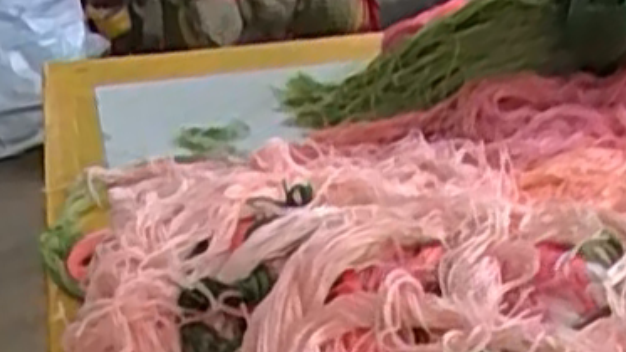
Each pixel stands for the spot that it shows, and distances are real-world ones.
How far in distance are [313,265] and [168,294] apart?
3.48 inches

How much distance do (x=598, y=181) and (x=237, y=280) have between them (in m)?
0.310

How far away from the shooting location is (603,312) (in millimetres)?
499

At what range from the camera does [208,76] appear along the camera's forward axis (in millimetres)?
1043

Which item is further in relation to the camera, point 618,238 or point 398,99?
point 398,99

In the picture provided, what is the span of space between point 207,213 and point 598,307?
0.759 ft

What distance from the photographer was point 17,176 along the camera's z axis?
7.663 feet

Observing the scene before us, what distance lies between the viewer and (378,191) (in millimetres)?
650

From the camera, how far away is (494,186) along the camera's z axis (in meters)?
0.757

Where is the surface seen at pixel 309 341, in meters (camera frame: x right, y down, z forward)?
(-0.002, 0.078, 0.519)

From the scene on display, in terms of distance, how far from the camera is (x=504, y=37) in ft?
2.885

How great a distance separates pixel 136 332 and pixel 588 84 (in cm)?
43.8

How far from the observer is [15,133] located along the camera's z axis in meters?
2.441

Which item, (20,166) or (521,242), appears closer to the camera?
(521,242)

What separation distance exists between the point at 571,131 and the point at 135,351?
39.0cm

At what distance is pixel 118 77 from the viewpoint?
3.364 feet

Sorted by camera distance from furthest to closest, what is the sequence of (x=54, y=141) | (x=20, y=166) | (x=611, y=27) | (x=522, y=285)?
(x=20, y=166) → (x=54, y=141) → (x=611, y=27) → (x=522, y=285)

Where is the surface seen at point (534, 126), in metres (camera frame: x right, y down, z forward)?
(0.161, -0.036, 0.818)

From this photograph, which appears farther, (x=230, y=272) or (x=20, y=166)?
(x=20, y=166)

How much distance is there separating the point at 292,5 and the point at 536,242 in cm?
167.0

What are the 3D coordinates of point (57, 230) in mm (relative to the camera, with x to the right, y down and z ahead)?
(-175, 38, 738)

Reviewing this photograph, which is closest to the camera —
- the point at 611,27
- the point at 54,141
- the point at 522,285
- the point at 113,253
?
the point at 522,285

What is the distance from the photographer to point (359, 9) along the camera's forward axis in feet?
7.468
